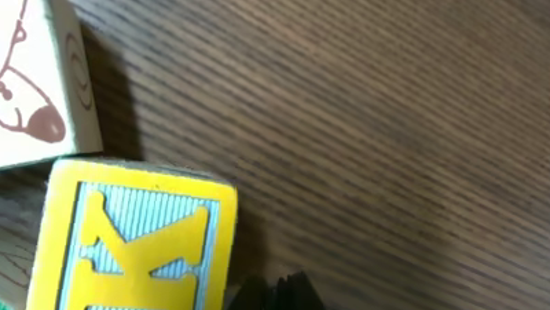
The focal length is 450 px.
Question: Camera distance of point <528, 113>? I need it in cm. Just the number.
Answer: 12.7

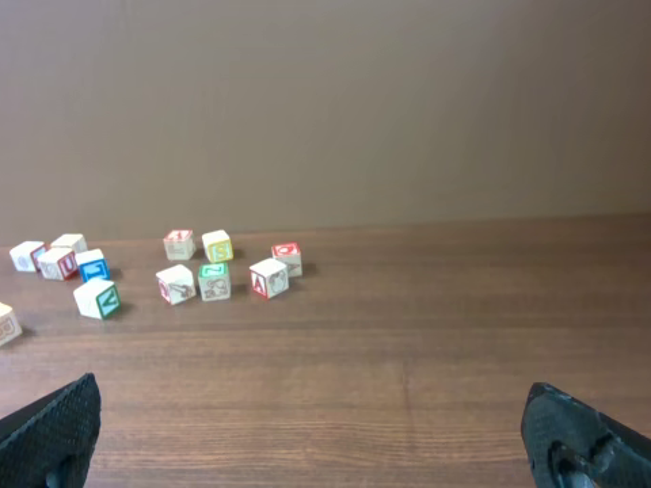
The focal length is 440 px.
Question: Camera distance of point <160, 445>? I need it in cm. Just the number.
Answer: 30.8

